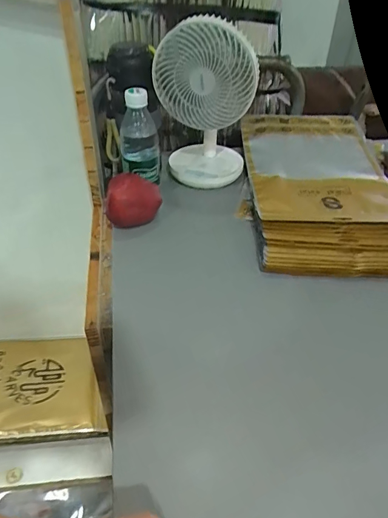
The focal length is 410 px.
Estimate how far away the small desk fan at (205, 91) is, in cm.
67.2
